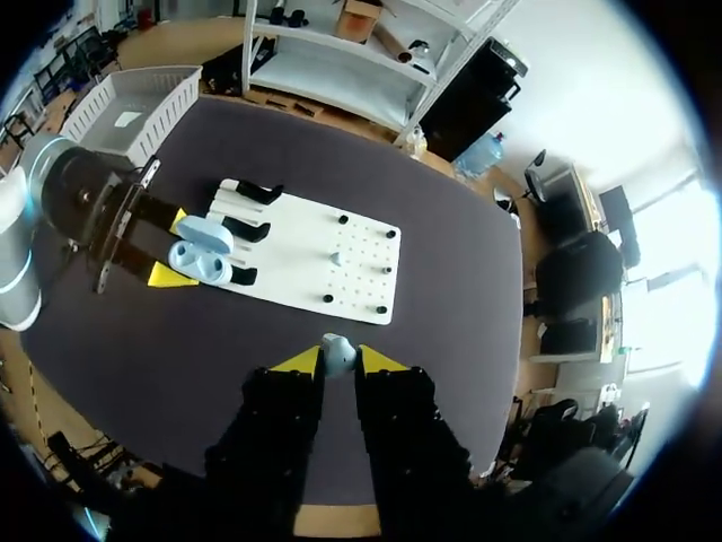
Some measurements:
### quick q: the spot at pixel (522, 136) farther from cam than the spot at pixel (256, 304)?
yes

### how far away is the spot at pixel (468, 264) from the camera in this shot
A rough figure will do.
0.43 m

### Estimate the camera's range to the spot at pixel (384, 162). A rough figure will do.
0.43 m

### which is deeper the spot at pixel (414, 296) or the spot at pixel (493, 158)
the spot at pixel (493, 158)

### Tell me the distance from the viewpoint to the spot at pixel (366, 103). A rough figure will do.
1.31 m

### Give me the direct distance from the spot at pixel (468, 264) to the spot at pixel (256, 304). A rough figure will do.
0.39 m

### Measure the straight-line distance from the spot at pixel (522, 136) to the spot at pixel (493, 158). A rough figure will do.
0.53 m

